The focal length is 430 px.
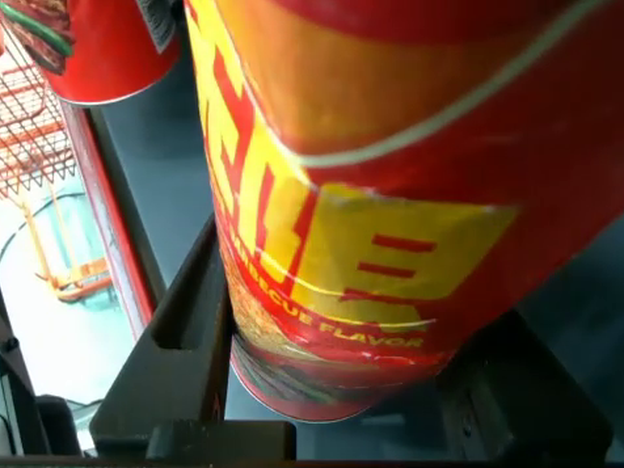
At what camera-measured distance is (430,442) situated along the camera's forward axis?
0.169 m

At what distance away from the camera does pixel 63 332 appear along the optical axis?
1.071 m

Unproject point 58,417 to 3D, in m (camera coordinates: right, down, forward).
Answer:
(-0.216, 0.156, 0.355)

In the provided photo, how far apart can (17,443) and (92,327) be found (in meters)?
0.876

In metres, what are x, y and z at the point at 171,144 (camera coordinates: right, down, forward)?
(-0.079, -0.050, 0.237)

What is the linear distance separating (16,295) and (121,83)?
3.885 ft

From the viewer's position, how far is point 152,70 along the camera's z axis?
200 millimetres

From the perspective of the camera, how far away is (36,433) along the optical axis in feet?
1.011

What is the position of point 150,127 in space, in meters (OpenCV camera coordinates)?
(-0.094, -0.061, 0.244)

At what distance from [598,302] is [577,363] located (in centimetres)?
3.2

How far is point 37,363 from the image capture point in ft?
3.406

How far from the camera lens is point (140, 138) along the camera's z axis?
24.0cm

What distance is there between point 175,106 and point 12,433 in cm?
25.5

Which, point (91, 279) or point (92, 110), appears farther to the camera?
point (91, 279)

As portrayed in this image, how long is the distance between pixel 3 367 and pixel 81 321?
85.4cm

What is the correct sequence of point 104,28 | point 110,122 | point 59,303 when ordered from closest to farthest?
1. point 104,28
2. point 110,122
3. point 59,303

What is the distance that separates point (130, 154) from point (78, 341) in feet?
3.327

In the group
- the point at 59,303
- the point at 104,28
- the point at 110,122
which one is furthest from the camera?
the point at 59,303

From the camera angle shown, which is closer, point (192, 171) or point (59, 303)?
point (192, 171)

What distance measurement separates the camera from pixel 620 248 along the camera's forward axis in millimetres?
208

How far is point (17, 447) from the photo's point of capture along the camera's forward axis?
11.22 inches

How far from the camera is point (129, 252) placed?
8.03 inches
